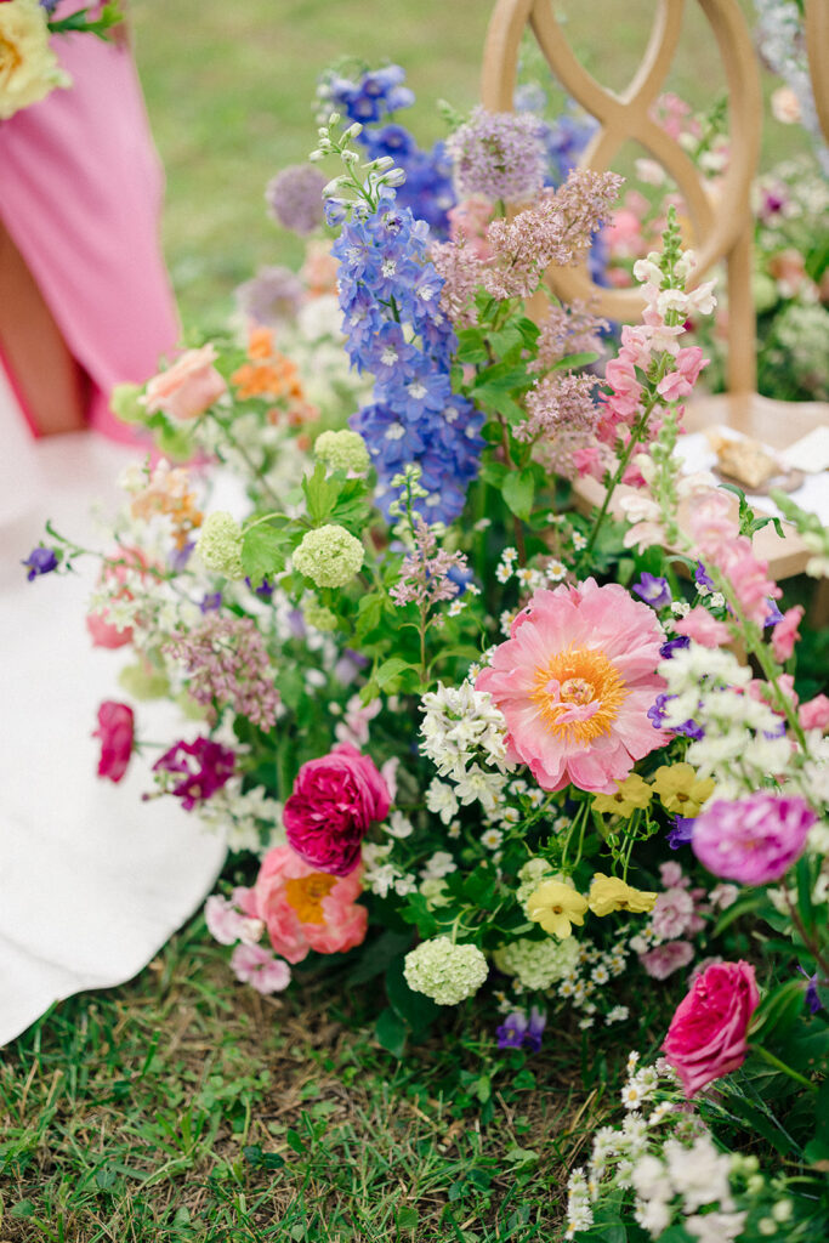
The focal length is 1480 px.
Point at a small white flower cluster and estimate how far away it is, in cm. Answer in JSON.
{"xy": [463, 748], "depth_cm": 87.6}
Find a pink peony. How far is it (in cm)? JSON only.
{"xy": [579, 685], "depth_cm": 87.9}
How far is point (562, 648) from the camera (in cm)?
89.6
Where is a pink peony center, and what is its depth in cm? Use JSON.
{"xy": [579, 693], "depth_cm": 87.8}
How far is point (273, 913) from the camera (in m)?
1.036
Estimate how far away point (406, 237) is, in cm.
91.8
